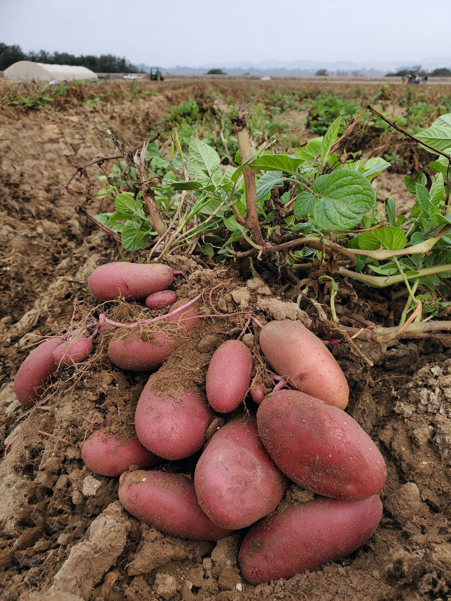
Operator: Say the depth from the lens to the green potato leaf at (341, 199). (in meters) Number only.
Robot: 0.419
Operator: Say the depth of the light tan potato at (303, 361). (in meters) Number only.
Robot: 0.406
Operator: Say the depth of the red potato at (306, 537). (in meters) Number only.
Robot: 0.356
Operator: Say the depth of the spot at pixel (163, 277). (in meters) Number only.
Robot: 0.507
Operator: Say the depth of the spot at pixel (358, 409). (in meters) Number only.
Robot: 0.467
